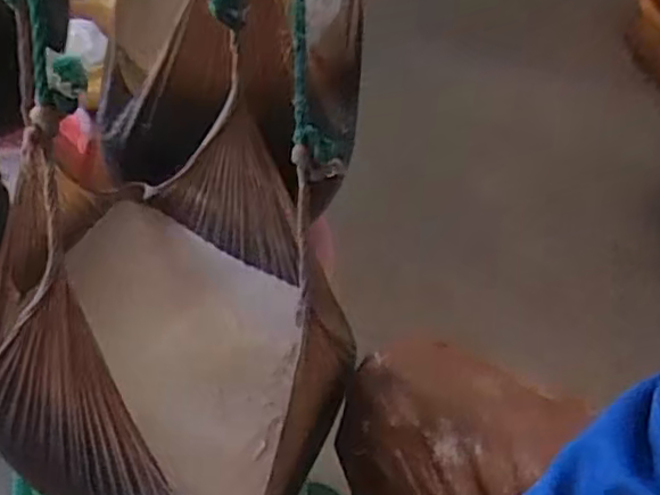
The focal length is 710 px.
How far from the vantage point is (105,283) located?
68.4 cm

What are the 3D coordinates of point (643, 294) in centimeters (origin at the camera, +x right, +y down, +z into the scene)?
(72.4, 13.7, 194.2)

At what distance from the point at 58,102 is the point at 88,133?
1.015 m

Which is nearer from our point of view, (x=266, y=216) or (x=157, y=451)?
(x=157, y=451)

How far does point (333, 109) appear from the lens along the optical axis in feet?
2.687

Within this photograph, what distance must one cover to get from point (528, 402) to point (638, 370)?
1473 mm

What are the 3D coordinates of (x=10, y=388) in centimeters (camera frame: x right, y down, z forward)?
(-25.6, 11.0, 52.4)

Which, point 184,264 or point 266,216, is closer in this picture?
point 266,216

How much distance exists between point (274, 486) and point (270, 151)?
271 mm

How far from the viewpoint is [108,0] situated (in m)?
1.471

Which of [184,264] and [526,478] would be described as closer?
[526,478]

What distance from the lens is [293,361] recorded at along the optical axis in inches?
26.64

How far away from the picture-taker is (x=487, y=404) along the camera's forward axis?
23.15 inches

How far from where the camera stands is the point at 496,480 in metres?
0.560

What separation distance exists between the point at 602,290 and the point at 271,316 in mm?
1406

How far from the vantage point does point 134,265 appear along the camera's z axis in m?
0.713

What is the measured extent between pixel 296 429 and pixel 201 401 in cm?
10.5

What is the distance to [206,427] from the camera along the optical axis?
2.024 feet

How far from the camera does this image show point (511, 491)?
0.553 m

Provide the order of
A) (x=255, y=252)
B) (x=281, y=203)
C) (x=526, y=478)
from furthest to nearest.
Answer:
1. (x=255, y=252)
2. (x=281, y=203)
3. (x=526, y=478)

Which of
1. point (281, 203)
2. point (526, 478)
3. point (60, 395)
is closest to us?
point (60, 395)

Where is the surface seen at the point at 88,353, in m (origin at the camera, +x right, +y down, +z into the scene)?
(-0.164, 0.070, 0.460)

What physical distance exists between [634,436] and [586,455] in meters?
0.021
